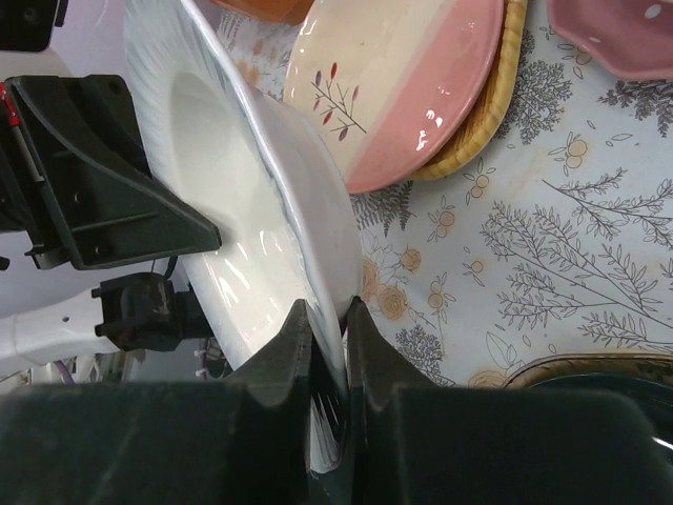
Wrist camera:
Operator: In terms of depth, which comes first from the camera: the spot at pixel (309, 17) or the spot at pixel (350, 351)? Use a full sentence.
Robot: Depth-wise, of the spot at pixel (309, 17) and the spot at pixel (350, 351), the nearer is the spot at pixel (350, 351).
Operator: How far does the spot at pixel (451, 81) lie from the point of view of this shot, in m? Use a full sentence.
Robot: Measured from the camera, the spot at pixel (451, 81) is 0.267m away.
Operator: I wonder if the spot at pixel (410, 238) is further away from the camera than the spot at pixel (133, 166).
Robot: Yes
Operator: The spot at pixel (556, 179) — depth, in m? Use a full sentence.
Robot: Looking through the camera, the spot at pixel (556, 179) is about 0.245m away.
Operator: Give me the range from the camera to the spot at pixel (491, 264). In m, please. Use a full sentence.
Robot: The distance from the camera to the spot at pixel (491, 264) is 0.274m.
Operator: Now find how far the spot at pixel (309, 17) is from the spot at pixel (491, 264). In m, please. Use a full sentence.
Robot: The distance of the spot at pixel (491, 264) from the spot at pixel (309, 17) is about 0.274m.
